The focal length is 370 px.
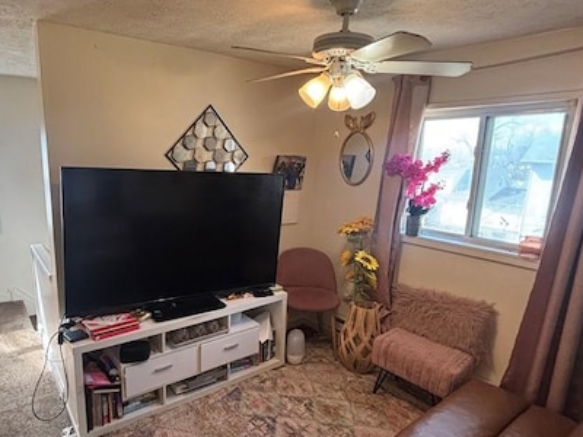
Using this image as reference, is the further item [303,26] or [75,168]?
[303,26]

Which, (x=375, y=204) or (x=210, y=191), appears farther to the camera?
(x=375, y=204)

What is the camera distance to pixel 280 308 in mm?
2916

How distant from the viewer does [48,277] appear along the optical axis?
2.25 metres

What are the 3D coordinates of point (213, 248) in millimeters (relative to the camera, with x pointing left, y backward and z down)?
(557, -2490, 208)

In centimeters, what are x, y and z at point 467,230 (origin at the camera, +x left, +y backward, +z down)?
(-119, -289, 10)

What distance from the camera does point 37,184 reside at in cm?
358

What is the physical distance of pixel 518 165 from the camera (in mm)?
2690

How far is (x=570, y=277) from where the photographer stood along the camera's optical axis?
2282 millimetres

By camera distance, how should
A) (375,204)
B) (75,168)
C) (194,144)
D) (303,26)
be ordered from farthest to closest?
(375,204), (194,144), (303,26), (75,168)

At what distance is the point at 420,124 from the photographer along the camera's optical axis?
9.66 ft

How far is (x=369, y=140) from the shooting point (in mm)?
3235

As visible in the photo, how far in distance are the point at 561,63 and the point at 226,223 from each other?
2.13 metres

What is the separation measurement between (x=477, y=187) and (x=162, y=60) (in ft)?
7.57

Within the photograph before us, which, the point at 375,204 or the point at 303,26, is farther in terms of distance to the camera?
the point at 375,204

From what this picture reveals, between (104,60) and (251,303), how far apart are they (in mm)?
1866

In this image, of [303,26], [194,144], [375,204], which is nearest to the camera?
[303,26]

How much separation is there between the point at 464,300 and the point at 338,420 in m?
1.17

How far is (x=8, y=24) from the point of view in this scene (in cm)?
189

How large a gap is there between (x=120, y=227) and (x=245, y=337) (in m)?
1.21

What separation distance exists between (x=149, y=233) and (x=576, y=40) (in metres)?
2.60

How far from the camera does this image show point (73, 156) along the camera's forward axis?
207cm

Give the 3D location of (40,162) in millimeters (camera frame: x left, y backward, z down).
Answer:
(2668, -3547, -593)
